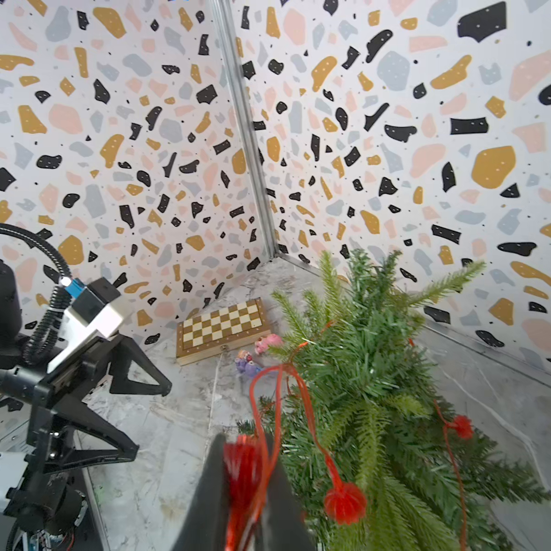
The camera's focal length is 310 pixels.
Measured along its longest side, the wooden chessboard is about 23.9 centimeters.
